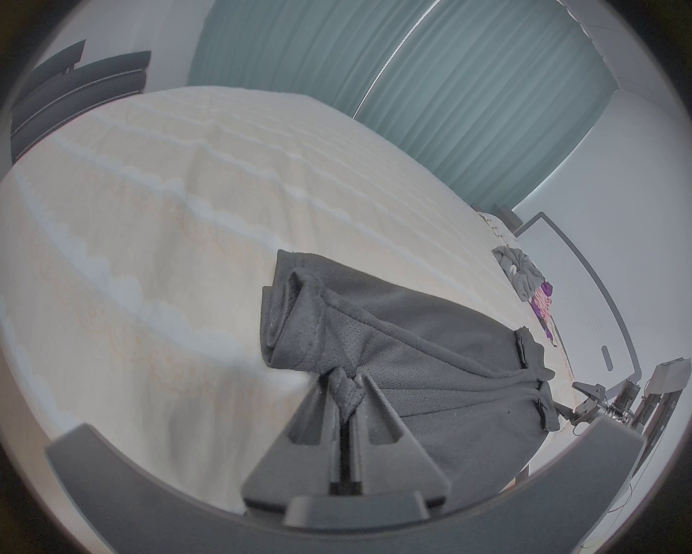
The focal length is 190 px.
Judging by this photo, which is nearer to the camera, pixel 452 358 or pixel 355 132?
pixel 452 358

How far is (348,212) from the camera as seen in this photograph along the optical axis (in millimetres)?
194

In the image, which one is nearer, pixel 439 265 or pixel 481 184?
pixel 439 265

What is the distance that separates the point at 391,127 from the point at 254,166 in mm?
1488

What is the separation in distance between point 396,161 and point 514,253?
0.56m

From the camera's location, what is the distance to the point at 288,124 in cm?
29.7

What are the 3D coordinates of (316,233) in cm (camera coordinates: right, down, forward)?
(-2.3, -3.5, 15.0)

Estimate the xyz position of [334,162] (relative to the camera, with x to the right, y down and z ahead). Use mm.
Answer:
(-15, -182, 267)

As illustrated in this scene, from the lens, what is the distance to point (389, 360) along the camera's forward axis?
11.2cm

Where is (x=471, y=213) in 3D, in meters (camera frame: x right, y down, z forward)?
(0.761, -0.384, 0.957)

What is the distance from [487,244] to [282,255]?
81.2 centimetres

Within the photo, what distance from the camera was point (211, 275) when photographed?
90 millimetres

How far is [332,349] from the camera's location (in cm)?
9.3

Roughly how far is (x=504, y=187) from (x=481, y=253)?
1.60m

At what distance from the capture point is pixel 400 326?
13.5 cm

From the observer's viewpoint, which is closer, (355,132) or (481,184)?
(355,132)

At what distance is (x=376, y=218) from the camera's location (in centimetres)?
22.1

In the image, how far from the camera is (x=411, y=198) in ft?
1.20

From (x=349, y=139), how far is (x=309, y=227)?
0.45 m

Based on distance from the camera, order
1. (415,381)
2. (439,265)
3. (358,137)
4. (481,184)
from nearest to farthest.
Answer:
(415,381), (439,265), (358,137), (481,184)

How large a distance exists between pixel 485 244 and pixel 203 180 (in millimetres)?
804

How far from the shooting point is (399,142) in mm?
1224

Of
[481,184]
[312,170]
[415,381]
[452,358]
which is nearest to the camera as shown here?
[415,381]
